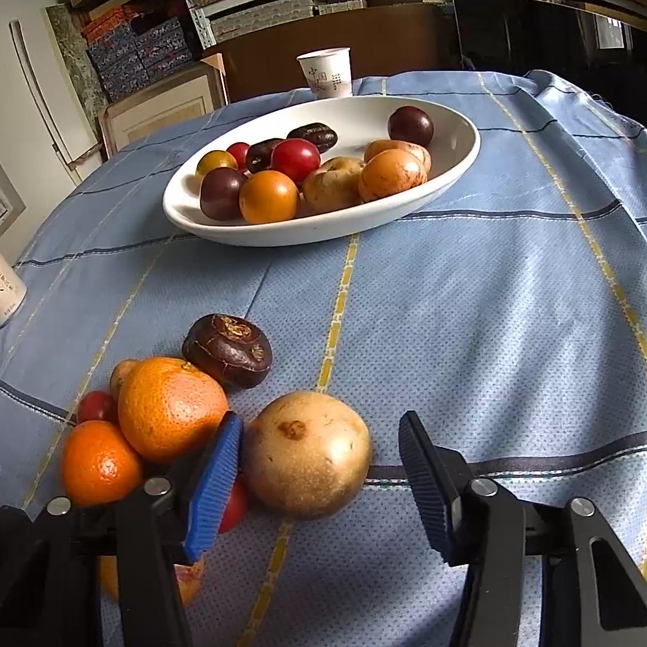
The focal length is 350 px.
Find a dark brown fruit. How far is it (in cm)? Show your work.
Position in the image: (226, 346)
Endpoints: (191, 326), (268, 372)
Apparent span = √((268 - 191)² + (372 - 326)²) = 90 px
Real span ≈ 3.9 cm
Distance from the camera = focal length × real span / apparent span = 350 × 3.9 / 90 = 15.2 cm
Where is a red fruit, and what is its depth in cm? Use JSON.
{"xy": [296, 158], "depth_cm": 20.6}
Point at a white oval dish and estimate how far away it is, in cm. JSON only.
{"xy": [360, 119], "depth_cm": 31.8}
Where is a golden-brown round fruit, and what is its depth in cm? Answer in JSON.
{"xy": [268, 199], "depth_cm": 19.9}
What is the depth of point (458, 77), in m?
0.424
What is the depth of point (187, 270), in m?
0.233
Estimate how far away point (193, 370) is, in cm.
13.5
